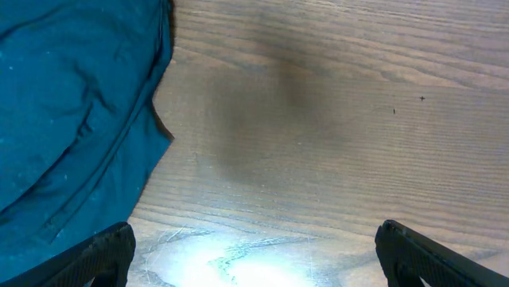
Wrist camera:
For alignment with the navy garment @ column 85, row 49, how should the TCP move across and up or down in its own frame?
left 16.0 centimeters and up 4.6 centimeters
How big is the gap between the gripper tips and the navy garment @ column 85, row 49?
24.8 centimeters
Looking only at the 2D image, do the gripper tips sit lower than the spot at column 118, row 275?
no
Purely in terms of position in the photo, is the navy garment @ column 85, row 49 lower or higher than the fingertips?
higher
